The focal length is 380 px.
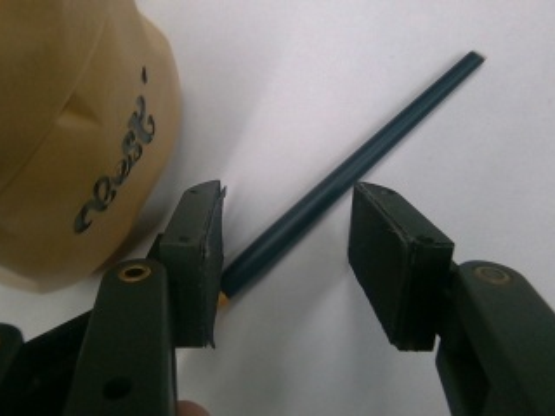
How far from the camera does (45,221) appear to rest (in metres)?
0.071

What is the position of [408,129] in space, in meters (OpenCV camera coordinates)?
(0.040, -0.024, 0.119)

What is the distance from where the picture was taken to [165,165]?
114 millimetres

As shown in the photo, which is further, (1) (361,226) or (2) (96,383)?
(1) (361,226)

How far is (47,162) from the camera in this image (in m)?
0.062

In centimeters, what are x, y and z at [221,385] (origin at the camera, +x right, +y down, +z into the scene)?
(-1.7, 5.2, 10.9)

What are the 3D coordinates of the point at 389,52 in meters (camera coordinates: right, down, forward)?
(0.036, -0.051, 0.126)

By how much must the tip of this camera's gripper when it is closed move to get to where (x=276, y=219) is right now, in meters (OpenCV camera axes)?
(-0.002, 0.001, 0.005)

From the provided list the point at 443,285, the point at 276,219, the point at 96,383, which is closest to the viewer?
the point at 96,383

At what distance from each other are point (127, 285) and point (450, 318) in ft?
0.188

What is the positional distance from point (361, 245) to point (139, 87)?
6.3 cm

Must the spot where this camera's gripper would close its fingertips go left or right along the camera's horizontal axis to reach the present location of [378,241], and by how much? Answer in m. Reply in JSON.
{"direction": "right", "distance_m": 0.020}

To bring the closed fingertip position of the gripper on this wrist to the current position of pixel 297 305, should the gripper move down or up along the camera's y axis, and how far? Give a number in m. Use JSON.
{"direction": "down", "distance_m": 0.027}

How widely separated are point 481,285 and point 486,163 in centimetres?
6.8

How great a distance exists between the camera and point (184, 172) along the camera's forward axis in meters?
0.119

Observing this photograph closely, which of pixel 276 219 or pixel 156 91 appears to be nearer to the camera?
pixel 156 91

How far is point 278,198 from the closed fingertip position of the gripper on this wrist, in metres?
0.008

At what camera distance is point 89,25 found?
5.9 cm

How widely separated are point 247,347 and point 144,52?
0.276 ft

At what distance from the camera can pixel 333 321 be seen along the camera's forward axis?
0.113 m

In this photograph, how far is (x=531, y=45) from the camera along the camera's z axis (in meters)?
0.126

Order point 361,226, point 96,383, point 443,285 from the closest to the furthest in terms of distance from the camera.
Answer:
point 96,383 < point 443,285 < point 361,226

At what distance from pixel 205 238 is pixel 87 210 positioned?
0.096ft

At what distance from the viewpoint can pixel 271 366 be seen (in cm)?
11.0

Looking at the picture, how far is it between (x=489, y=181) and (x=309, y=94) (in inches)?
2.42

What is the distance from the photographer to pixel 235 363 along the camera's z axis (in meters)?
0.110

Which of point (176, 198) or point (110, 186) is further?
point (176, 198)
